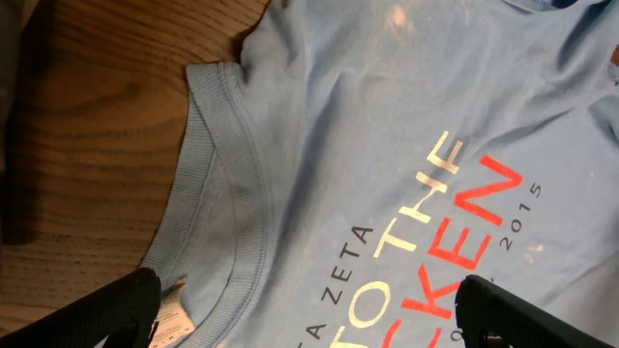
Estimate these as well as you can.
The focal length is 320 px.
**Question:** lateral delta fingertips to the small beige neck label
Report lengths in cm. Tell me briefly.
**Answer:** For the small beige neck label: 7.4 centimeters left.

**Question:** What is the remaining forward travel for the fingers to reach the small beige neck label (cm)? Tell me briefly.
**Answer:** Approx. 4.9 centimeters.

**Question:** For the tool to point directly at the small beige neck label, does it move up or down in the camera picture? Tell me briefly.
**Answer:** Down, in the camera frame.

